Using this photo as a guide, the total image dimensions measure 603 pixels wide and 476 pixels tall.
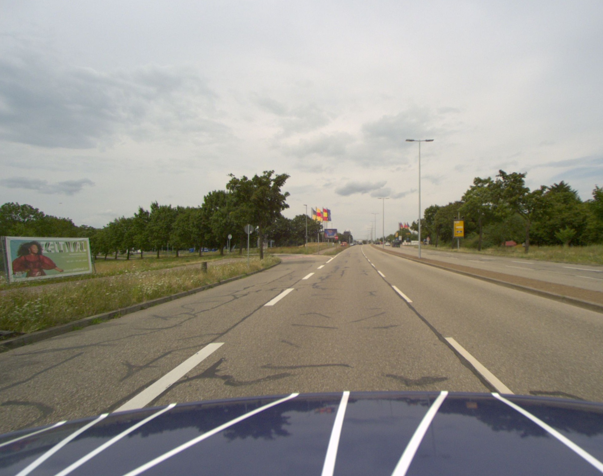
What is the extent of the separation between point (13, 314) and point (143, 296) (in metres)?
2.69

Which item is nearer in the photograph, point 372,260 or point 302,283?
point 302,283

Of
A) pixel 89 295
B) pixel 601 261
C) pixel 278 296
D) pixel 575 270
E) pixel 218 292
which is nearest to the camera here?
pixel 89 295

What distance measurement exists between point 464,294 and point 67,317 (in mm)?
9942

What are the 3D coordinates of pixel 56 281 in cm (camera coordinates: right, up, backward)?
(-1019, -188, -1416)

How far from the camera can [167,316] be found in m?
7.89

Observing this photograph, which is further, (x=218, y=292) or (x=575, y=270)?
(x=575, y=270)

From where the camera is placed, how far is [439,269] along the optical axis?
15.1 meters

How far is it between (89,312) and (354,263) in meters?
17.5

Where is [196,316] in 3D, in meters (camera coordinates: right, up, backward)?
(-2.56, -1.99, -7.79)

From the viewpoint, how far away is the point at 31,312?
6.75 m

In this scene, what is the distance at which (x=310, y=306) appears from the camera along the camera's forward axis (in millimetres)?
8007

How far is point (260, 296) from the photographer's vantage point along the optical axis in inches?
403

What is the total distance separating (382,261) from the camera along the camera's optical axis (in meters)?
22.6

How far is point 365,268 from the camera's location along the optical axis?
17.6 meters

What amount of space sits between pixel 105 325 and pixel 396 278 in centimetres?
1000

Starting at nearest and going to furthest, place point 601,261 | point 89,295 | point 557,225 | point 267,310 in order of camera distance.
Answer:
point 267,310 → point 89,295 → point 601,261 → point 557,225

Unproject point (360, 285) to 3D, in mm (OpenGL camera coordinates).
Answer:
(2348, -1826, -10818)

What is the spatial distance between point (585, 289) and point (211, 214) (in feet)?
175

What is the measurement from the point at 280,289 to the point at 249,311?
3.82 meters

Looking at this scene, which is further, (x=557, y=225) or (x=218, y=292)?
(x=557, y=225)

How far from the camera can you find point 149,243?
266ft

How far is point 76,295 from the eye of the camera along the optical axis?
8.46m
